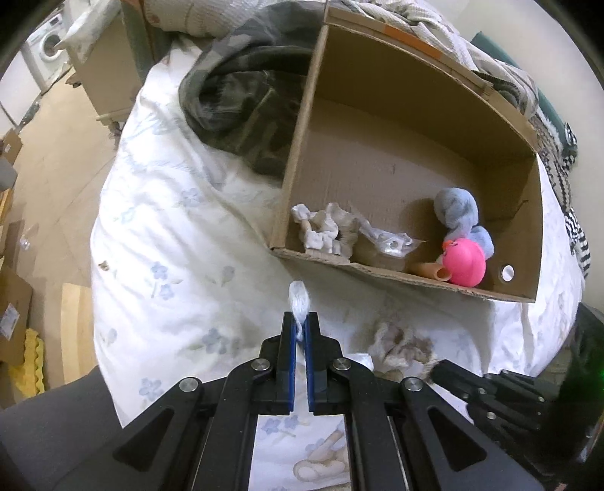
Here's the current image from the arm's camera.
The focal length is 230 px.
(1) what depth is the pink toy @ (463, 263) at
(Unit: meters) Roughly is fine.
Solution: approx. 0.17 m
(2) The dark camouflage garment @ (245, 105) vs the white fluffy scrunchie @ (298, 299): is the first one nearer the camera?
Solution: no
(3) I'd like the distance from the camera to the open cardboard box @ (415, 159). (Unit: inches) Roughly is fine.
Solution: approx. 9 in
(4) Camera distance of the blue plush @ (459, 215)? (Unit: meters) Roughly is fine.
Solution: approx. 0.19 m
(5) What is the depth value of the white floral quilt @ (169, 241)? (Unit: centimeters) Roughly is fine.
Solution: approx. 18 cm
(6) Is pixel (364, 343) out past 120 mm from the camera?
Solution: yes
